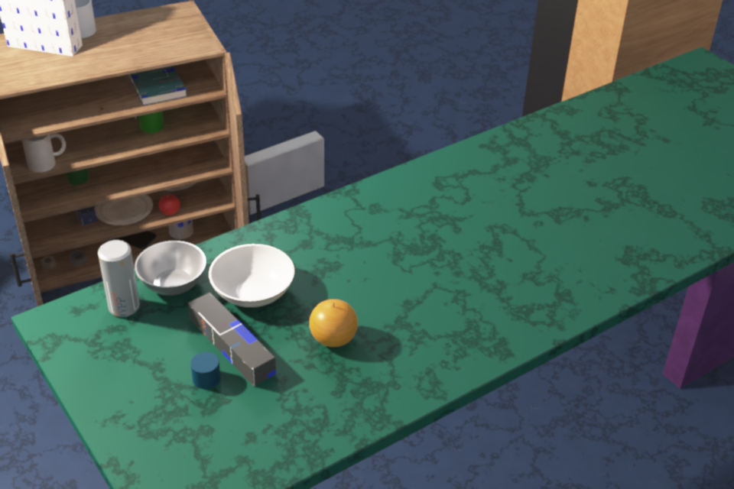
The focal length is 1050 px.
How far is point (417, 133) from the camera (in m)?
3.772
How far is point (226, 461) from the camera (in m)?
1.576
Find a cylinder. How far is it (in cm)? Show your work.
Pixel: (206, 370)
Edges: (203, 352), (207, 388)
Size in the image = sqrt((207 - 203)^2 + (388 - 352)^2) = 36 px
Physical size ≈ 5.7 cm
Distance = focal length * physical size / size in the image = 1050 * 5.7 / 36 = 166.2 cm
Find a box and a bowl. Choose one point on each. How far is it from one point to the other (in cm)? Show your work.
Box: pixel (232, 338), depth ≈ 171.4 cm
Bowl: pixel (251, 275), depth ≈ 188.4 cm
Gap across the image ≈ 9.9 cm
Depth gap = 188.4 - 171.4 = 17.0 cm
Straight-line distance = sqrt(gap across the image^2 + depth gap^2) = sqrt(9.9^2 + 17.0^2) = 19.7 cm
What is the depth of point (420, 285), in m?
1.881
